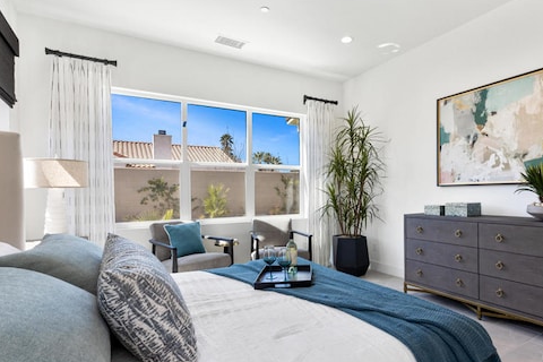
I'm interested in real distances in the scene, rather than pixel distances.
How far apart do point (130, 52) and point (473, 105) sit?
150 inches

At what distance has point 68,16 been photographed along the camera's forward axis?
361cm

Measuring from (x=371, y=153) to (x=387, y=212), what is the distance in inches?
34.5

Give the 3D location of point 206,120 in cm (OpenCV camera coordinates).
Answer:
(-83, -79, 451)

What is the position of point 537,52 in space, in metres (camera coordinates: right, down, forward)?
(2.40, -1.16, 2.77)

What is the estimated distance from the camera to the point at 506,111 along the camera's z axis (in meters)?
2.98

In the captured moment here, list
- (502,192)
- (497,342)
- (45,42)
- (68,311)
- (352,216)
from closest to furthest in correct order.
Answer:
(68,311) → (497,342) → (502,192) → (45,42) → (352,216)

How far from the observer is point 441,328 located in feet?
4.01

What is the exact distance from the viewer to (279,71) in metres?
4.83

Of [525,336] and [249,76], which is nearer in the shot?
[525,336]

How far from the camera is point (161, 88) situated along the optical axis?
4113mm

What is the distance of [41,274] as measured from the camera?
3.56 feet

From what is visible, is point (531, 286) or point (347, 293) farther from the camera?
point (531, 286)

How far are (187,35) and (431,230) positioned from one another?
11.1 feet

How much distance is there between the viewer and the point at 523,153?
2.81 meters

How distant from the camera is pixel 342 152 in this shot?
5.03 meters

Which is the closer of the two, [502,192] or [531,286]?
[531,286]

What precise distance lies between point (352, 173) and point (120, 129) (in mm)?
2903

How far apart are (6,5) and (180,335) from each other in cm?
353

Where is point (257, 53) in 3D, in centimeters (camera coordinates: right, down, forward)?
(-16, -161, 432)

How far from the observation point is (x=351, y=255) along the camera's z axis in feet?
13.7

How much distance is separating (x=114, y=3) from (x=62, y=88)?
100 cm

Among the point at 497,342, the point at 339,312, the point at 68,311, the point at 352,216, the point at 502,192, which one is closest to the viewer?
the point at 68,311
